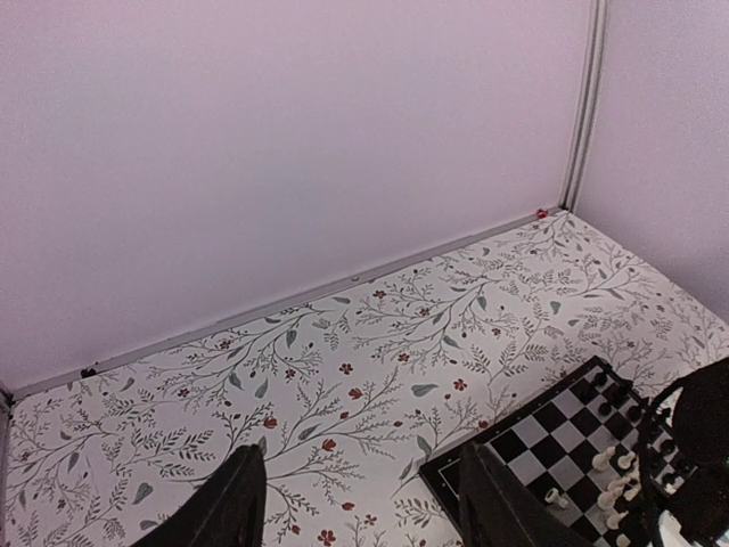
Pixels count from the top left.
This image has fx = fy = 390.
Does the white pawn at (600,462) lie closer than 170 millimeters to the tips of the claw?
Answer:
no
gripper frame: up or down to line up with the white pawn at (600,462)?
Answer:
down
